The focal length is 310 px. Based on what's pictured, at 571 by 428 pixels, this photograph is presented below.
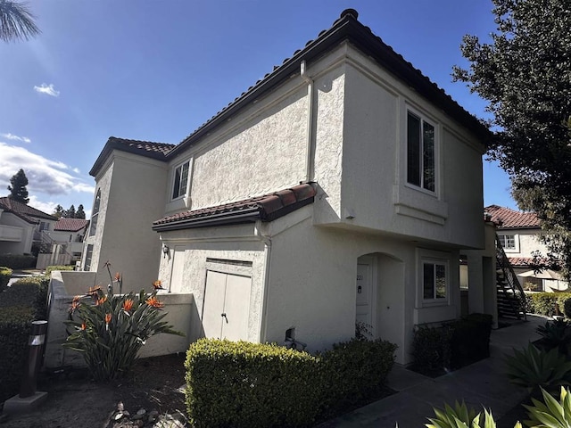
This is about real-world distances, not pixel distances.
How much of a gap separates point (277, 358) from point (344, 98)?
16.7ft

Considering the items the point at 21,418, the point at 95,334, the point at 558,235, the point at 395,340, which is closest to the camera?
the point at 21,418

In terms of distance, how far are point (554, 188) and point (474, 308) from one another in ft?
20.6

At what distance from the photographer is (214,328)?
7547 millimetres

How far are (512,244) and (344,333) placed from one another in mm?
28964

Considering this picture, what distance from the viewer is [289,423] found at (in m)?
4.87

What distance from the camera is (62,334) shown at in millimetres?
6934

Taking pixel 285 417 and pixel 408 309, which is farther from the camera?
pixel 408 309

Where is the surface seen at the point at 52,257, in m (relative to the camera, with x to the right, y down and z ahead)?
(-27.79, 5.15, 36.53)

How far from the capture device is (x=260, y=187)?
840cm

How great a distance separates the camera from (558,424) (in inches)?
132

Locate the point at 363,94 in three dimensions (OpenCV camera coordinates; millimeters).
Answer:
(1724, -2631, 6773)

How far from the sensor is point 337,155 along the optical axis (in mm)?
6234

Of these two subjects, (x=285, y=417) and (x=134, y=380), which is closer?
(x=285, y=417)

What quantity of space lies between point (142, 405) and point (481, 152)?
12.5 meters

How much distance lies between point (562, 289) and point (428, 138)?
80.7 ft

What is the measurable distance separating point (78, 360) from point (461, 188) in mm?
11448

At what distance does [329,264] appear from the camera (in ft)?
22.3

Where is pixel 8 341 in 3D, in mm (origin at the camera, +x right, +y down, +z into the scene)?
(-4873, 2252, 5395)

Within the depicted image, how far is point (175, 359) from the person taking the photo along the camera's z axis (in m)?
7.88

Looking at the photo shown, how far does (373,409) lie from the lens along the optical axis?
564cm

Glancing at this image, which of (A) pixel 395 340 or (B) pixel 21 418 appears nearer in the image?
(B) pixel 21 418

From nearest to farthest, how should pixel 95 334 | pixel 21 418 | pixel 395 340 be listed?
1. pixel 21 418
2. pixel 95 334
3. pixel 395 340
